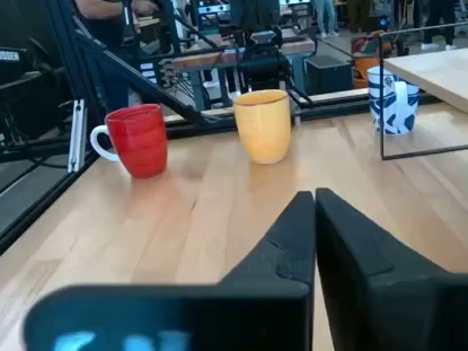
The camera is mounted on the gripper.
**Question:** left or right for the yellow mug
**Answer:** left

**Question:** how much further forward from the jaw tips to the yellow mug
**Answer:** 16.7 in

